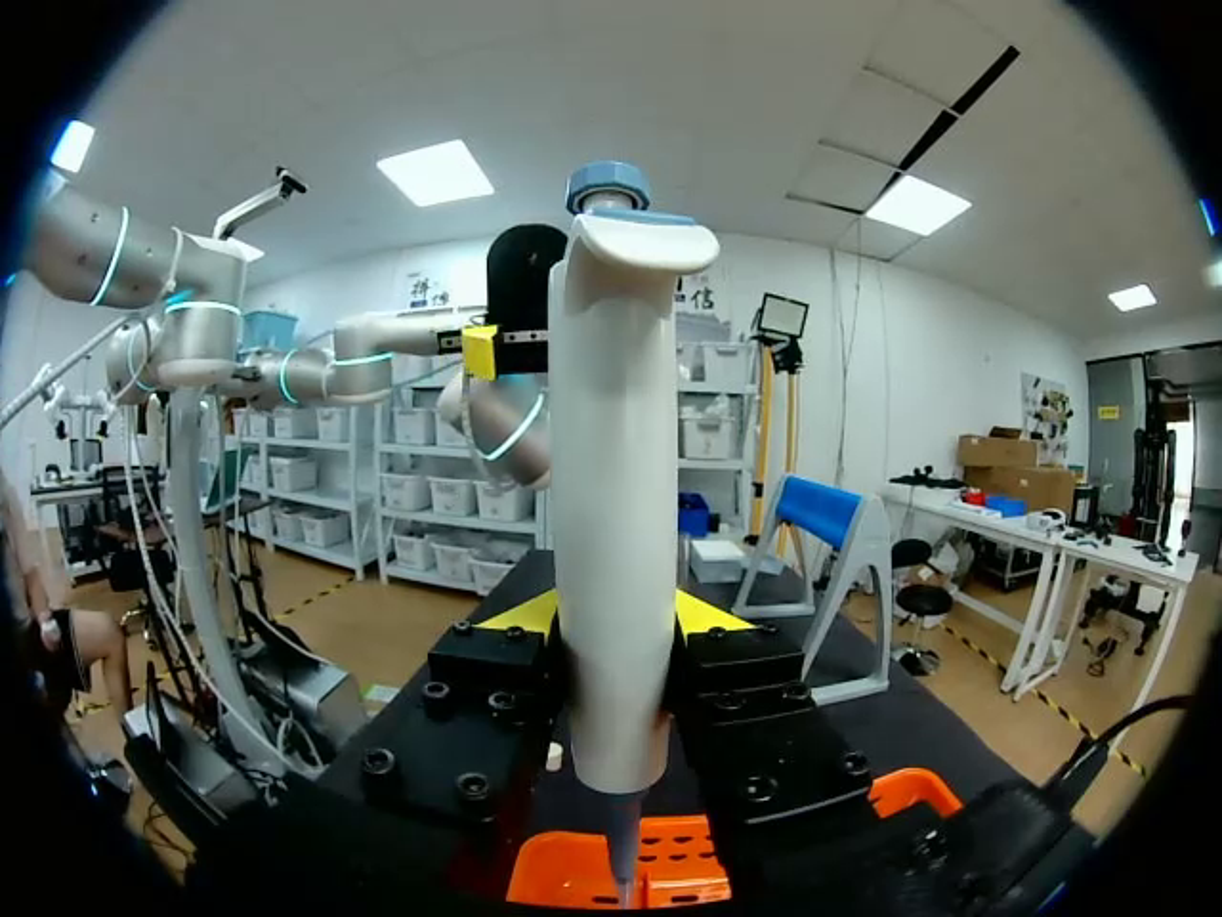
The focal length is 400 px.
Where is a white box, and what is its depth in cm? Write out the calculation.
Position in the image: (506, 505)
Opposite edges: (478, 499), (531, 505)
Size in pixels = sqrt((531 - 478)^2 + (505 - 499)^2) = 53 px
Actual size ≈ 32.2 cm
Depth = focal length * actual size / size in pixels = 400 * 32.2 / 53 = 243.0 cm
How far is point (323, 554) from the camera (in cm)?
235.8
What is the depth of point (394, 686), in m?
1.287
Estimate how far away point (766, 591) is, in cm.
78.9
